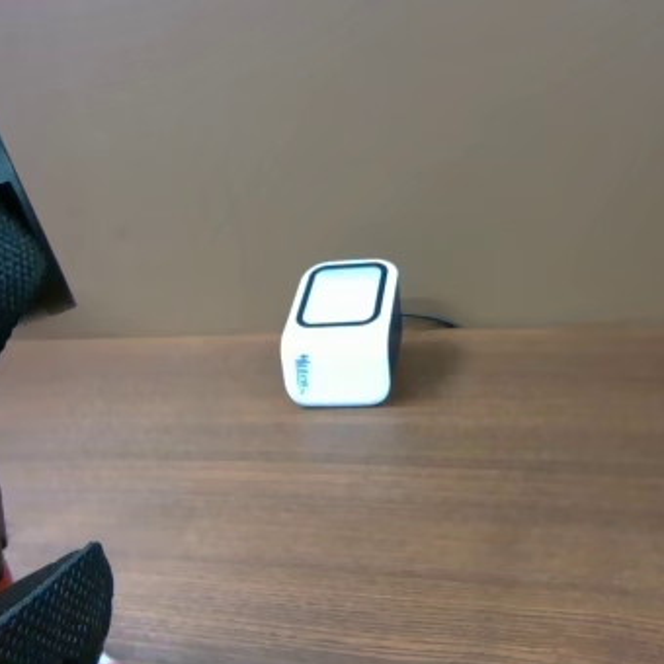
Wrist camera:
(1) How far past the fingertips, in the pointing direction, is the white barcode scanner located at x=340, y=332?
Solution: approximately 0.397 m
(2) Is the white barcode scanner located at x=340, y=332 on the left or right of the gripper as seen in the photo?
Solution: left
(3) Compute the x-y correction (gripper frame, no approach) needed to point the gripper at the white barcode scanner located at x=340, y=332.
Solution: left: 0.063 m, down: 0.129 m
